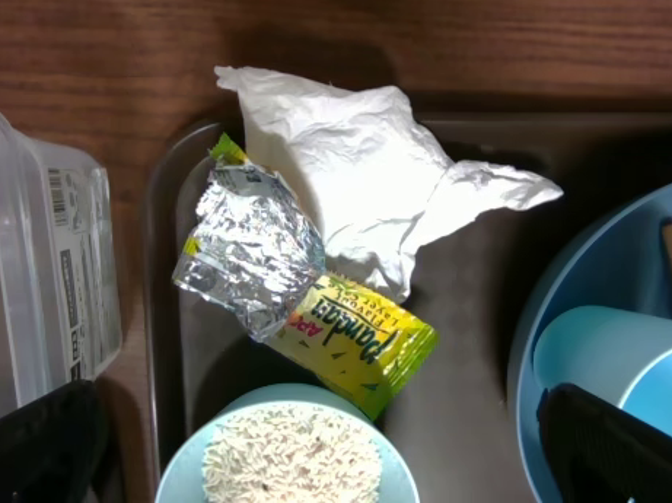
fingers -> the crumpled white paper at 360,168: lateral, vertical, depth, in mm? Format: JSON Count right and up and forward as positive.
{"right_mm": 18, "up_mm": 7, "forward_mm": 138}
By how much should the gripper move forward to bring its tips level with the crumpled wrapper at 274,263, in mm? Format: JSON
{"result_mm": 128}
teleop check: sideways distance from claw to the crumpled wrapper at 274,263, in mm? Format: JSON Positive means right.
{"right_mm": -22}
